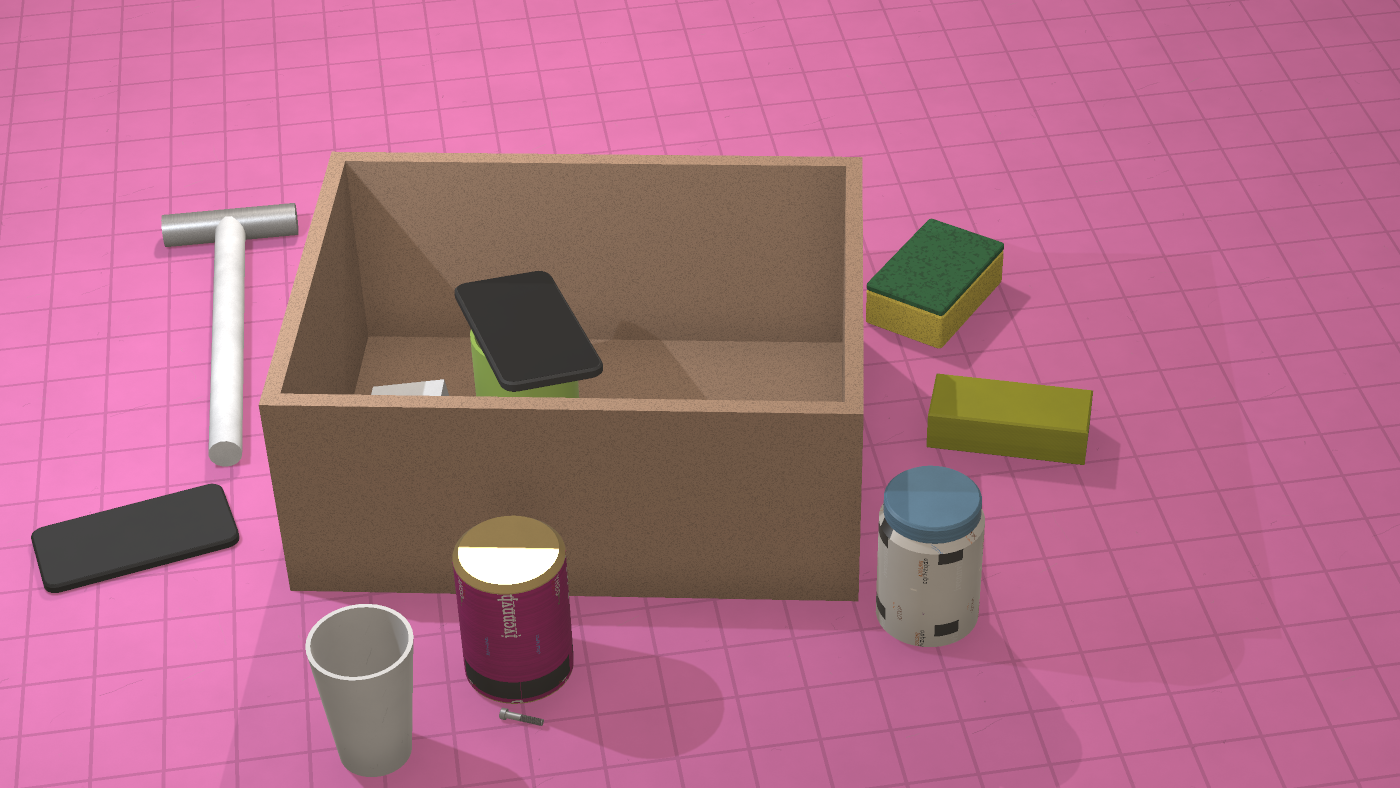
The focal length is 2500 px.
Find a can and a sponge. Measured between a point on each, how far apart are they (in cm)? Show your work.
Can: at (514, 609), depth: about 161.5 cm
Sponge: at (934, 283), depth: about 196.3 cm
Difference across the image: about 37.8 cm
Depth difference = 196.3 - 161.5 = 34.8 cm
Total distance = sqrt(difference across the image^2 + depth difference^2) = sqrt(37.8^2 + 34.8^2) = 51.4 cm
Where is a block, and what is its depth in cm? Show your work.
Pixel: (1009, 419)
Edge pixels: (929, 410), (1088, 427)
Apparent size = sqrt((1088 - 929)^2 + (427 - 410)^2) = 160 px
True size: about 11.7 cm
Depth = focal length * true size / apparent size = 2500 * 11.7 / 160 = 182.8 cm
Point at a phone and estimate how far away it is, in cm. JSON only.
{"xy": [527, 331], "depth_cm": 181.5}
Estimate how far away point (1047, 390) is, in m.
1.87
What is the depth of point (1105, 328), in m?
1.98
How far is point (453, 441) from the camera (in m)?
1.67
